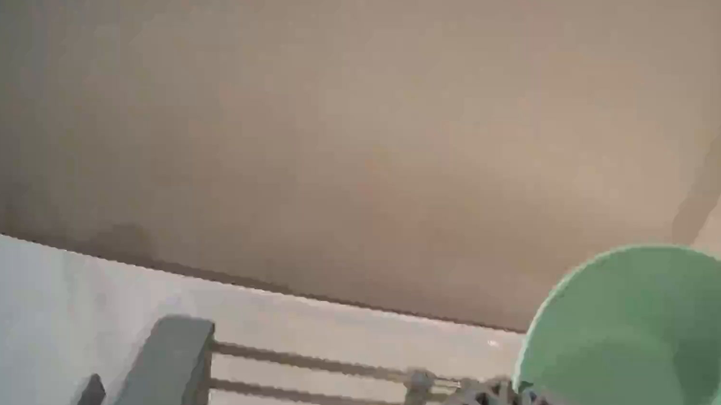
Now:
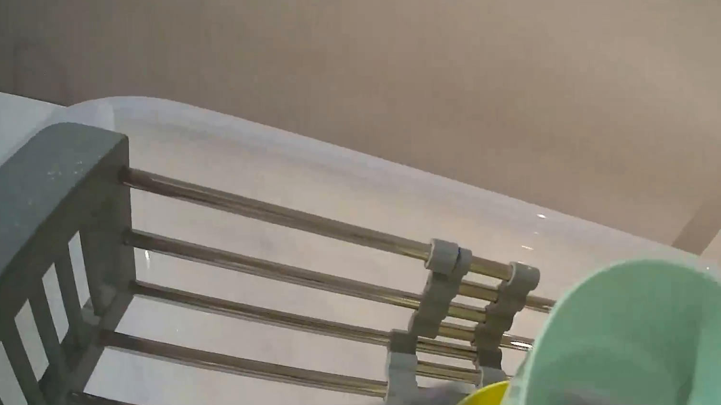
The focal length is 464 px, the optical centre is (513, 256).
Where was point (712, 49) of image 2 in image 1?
[625, 158]
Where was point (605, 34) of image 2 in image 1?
[534, 156]
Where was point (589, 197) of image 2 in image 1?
[536, 290]
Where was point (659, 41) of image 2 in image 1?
[579, 157]
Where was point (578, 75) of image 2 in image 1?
[515, 191]
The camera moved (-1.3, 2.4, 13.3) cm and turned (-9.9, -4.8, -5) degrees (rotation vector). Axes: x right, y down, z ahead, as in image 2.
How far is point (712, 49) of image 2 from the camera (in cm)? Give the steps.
Same point in image 1: (625, 158)
Lens distortion: too large to triangulate
Depth by eye ≈ 91.1 cm
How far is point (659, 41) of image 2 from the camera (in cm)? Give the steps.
Same point in image 1: (579, 157)
Lens distortion: too large to triangulate
Depth by eye ≈ 87.8 cm
